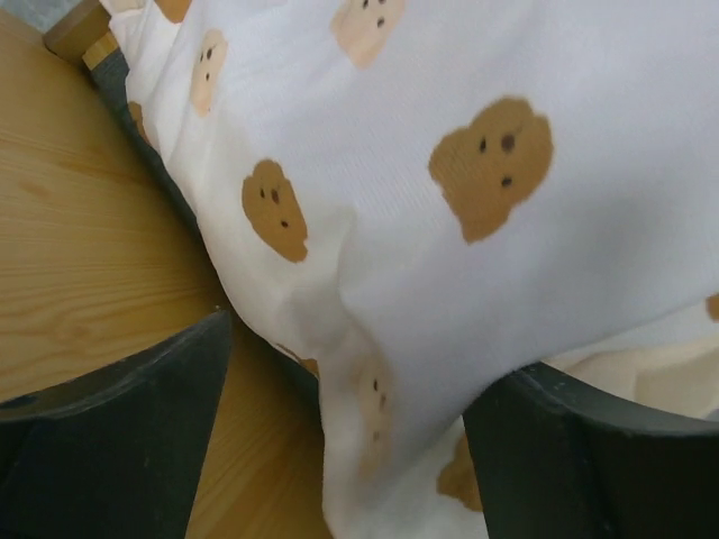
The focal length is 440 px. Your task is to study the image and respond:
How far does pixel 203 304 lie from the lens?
0.795 ft

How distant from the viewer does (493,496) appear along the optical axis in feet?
0.343

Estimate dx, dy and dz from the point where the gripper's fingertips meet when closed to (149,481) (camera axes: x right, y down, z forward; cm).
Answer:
(-3.9, 2.7, -5.5)

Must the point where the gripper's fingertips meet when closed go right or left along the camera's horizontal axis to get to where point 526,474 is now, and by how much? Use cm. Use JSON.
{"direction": "right", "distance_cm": 3.9}

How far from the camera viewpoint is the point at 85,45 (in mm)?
277

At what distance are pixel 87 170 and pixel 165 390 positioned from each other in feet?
0.529

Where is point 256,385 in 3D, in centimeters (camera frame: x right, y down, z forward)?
(-5.6, 6.3, 24.4)

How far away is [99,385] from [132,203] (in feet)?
0.571

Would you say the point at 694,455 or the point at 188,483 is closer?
the point at 694,455

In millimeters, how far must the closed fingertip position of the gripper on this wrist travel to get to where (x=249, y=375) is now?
117

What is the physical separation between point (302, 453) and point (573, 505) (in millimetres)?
199

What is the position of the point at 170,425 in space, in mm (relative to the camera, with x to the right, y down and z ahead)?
(-44, 36, 103)

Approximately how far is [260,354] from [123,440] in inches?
7.42

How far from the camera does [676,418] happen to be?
0.221 ft

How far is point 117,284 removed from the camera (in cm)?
18.3

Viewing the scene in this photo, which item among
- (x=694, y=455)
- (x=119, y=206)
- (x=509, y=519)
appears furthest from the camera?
(x=119, y=206)

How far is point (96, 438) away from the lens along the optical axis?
0.074 metres

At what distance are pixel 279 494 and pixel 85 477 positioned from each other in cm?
14.9

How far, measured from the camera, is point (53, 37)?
10.30 inches

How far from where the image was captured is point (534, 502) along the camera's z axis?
0.267ft

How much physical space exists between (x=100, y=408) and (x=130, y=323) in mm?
112

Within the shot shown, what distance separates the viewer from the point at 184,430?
0.112 metres

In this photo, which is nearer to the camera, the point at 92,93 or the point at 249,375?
the point at 249,375

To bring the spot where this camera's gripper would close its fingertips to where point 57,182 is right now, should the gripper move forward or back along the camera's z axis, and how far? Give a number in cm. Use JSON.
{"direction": "forward", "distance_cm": 3.6}

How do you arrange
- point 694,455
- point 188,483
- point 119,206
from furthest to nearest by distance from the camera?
1. point 119,206
2. point 188,483
3. point 694,455

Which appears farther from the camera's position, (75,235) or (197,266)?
(197,266)

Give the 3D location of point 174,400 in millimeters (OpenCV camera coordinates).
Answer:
(-44, 31, 106)
